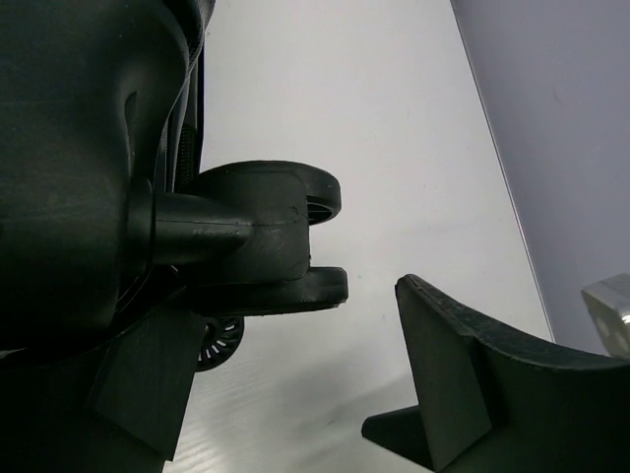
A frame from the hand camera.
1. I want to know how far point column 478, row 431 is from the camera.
7.8 centimeters
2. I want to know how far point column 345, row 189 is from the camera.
37.7 centimeters
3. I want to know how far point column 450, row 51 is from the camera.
56.4 centimeters
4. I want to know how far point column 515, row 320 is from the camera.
47.8 centimeters
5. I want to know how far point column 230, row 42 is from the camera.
34.7 centimeters
